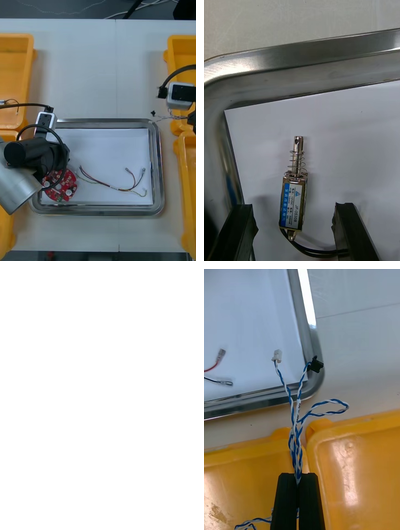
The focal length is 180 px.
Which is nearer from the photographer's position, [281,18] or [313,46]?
[313,46]

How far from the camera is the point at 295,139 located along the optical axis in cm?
11.6

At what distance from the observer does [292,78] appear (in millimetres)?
97

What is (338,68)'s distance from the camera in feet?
0.317

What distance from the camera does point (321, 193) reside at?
0.400 feet

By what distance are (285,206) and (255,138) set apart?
45mm

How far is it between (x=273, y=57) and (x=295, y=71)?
0.043 ft

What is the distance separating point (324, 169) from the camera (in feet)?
0.398

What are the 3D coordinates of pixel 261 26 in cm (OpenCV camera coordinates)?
(-2.6, -6.9, 11.5)

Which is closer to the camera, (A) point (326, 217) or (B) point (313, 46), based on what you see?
(B) point (313, 46)

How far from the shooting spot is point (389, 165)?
0.418 feet

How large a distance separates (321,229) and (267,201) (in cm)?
4.1

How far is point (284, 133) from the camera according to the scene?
0.117 meters

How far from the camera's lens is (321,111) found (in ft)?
0.392

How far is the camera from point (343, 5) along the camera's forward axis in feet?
0.398

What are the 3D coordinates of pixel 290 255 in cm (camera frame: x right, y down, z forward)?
(-0.8, 8.2, 12.1)

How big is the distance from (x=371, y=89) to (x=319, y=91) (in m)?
0.036

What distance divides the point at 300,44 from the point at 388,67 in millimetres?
57

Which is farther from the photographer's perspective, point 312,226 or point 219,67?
point 312,226

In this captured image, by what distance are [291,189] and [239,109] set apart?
0.058 meters

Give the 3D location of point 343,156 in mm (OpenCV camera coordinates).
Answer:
(27, 18, 123)
